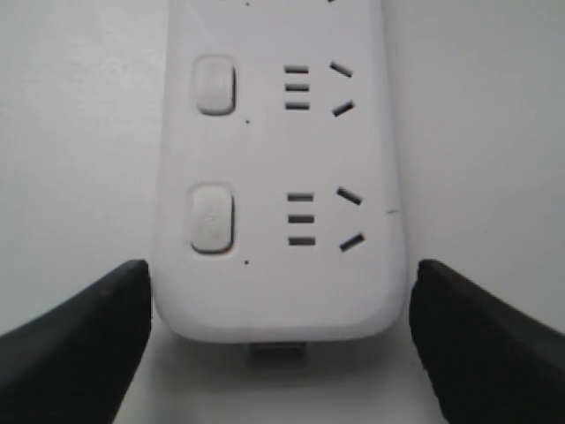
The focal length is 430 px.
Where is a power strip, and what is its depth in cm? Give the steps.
Pixel: (279, 238)
Opposite edges: (161, 171), (395, 171)
Size in the image = 395 - 161 = 234 px
True size ≈ 7.1 cm
Distance from the camera = focal length * true size / size in the image = 430 * 7.1 / 234 = 13.0 cm
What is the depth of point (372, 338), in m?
0.146
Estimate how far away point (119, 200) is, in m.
0.152
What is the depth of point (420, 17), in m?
0.188
